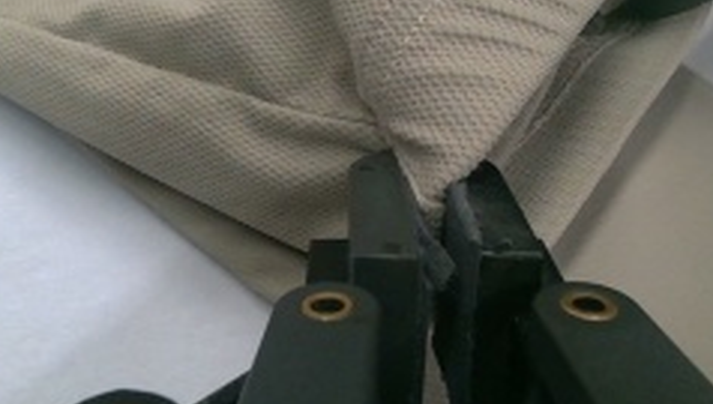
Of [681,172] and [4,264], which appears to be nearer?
[4,264]

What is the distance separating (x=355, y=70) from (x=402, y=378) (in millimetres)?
65

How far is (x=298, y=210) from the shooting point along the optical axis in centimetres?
12.4

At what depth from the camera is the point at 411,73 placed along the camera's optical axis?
10.4 centimetres

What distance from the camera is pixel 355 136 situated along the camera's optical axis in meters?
0.119

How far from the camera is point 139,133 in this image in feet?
0.407

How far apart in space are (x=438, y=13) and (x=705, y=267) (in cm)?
9.6

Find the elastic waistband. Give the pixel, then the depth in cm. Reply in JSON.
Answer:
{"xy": [465, 64], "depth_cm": 10.4}

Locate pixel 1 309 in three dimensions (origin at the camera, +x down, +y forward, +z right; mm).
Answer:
(20, 118, -65)

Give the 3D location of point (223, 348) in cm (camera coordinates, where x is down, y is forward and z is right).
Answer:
(2.7, 12.1, -2.5)

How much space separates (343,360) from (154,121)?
0.248 feet

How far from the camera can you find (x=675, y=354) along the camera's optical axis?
0.065 meters

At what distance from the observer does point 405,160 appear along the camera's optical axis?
10.3 centimetres

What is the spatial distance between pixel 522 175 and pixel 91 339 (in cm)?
9.9

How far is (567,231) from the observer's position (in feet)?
0.497

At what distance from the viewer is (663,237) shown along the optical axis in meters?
0.158

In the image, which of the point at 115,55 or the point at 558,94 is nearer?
the point at 115,55
